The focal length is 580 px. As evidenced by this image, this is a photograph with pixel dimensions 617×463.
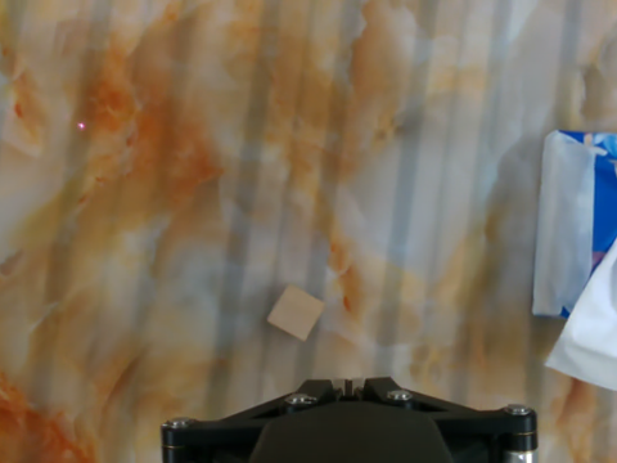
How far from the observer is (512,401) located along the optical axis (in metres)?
0.293

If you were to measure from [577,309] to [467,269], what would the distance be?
6.0cm

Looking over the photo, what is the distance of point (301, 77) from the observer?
11.71 inches

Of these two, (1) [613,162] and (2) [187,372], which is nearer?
(1) [613,162]

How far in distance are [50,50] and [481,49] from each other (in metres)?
0.215

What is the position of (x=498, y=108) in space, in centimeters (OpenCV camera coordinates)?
(10.1, -6.5, 30.3)

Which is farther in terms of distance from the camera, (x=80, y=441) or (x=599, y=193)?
(x=80, y=441)

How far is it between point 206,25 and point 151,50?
0.098ft

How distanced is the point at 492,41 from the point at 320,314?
0.559 feet

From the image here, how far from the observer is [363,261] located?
29.4 cm

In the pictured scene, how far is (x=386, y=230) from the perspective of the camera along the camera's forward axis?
295 millimetres

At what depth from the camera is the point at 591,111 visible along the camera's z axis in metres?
0.306

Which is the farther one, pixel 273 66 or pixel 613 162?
pixel 273 66

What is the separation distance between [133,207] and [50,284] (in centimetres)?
5.2

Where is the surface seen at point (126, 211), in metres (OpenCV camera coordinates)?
(-0.087, -0.010, 0.288)

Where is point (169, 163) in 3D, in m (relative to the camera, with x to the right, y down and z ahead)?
(-0.068, -0.033, 0.290)

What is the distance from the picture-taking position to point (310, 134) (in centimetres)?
29.6

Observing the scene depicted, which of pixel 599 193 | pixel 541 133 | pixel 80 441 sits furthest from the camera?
pixel 541 133

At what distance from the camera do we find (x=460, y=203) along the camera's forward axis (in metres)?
0.298

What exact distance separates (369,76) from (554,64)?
102 mm

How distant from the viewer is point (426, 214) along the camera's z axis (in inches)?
11.69

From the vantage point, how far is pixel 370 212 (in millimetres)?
295

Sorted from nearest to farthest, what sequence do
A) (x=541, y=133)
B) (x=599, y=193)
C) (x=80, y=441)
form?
(x=599, y=193), (x=80, y=441), (x=541, y=133)
